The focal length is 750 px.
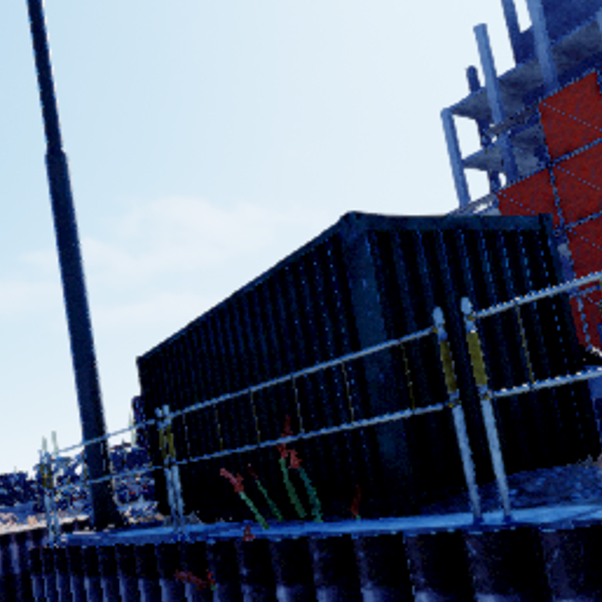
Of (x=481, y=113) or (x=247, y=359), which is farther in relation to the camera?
(x=481, y=113)

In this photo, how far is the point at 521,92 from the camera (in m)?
55.4

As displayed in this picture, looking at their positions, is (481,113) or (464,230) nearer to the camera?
(464,230)

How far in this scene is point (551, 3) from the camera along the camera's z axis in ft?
194

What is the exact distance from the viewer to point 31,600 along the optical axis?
2114 centimetres

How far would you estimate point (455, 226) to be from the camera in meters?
7.24

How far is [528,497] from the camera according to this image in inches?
228

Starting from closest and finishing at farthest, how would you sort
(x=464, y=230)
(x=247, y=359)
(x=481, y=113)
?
(x=464, y=230)
(x=247, y=359)
(x=481, y=113)

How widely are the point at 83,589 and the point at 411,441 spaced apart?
5130 mm

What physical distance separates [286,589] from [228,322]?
372 centimetres

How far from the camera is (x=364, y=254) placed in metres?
6.54

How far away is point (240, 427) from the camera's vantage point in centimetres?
863

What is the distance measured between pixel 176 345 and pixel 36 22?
18.5 ft

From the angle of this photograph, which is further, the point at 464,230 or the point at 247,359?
the point at 247,359

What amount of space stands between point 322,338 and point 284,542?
2065 millimetres

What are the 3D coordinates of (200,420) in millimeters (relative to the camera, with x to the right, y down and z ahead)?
(-1335, 1588, 9552)

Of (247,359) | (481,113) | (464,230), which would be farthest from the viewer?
(481,113)

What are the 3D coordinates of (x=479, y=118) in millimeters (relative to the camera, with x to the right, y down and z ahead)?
(12836, -13051, 58208)

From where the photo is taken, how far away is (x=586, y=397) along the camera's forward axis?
24.4 ft

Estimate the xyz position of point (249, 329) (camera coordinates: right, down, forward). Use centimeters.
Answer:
(-60, 35, 828)

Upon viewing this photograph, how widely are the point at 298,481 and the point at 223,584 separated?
1437 millimetres

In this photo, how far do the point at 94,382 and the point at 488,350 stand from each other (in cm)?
589

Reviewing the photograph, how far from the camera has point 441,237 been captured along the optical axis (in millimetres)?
7160
